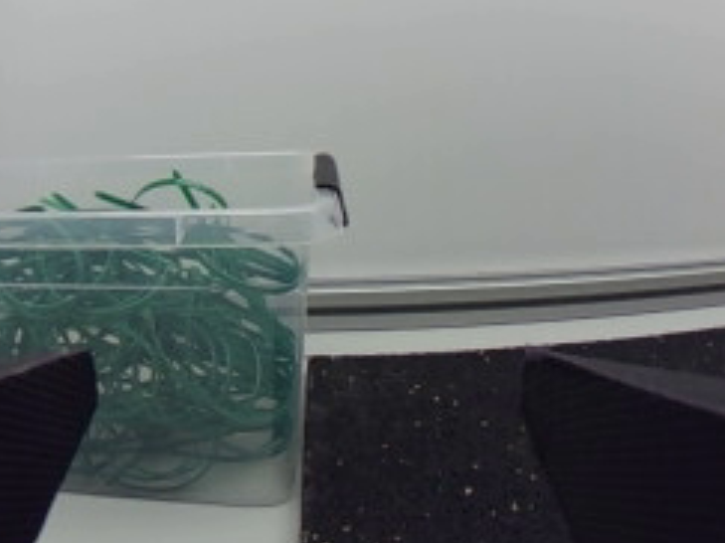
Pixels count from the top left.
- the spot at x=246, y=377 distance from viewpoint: 333 millimeters
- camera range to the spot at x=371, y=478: 374 millimeters
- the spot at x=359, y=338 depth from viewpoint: 593 millimeters
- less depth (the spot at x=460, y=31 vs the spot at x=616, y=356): the spot at x=616, y=356
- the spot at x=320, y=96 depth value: 599 millimeters
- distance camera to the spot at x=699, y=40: 604 millimeters
